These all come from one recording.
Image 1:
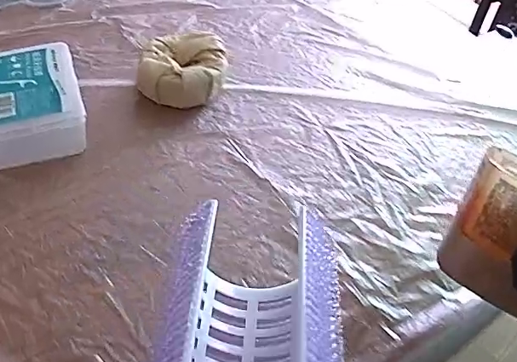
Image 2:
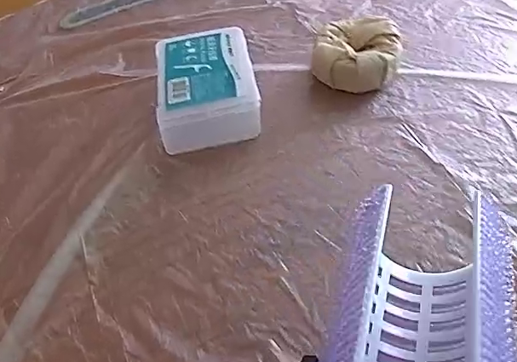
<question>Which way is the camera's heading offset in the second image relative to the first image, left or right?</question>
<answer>left</answer>
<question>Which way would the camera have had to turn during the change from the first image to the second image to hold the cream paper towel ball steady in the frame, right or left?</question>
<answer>right</answer>
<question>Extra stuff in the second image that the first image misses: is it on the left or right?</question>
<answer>left</answer>
